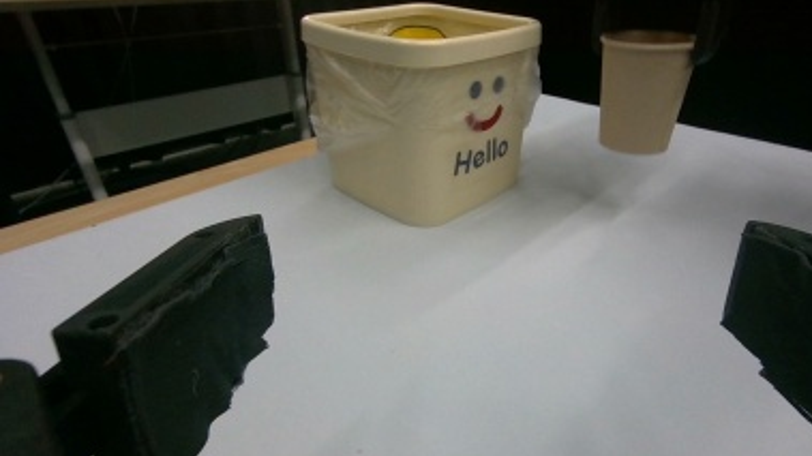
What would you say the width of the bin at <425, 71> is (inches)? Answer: approximately 7.5 inches
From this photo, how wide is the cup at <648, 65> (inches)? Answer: approximately 2.4 inches
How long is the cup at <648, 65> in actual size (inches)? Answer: approximately 4.0 inches
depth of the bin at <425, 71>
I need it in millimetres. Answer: approximately 319 millimetres
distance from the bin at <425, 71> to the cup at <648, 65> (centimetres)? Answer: approximately 15.9 centimetres
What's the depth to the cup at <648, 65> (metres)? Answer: approximately 0.331 metres
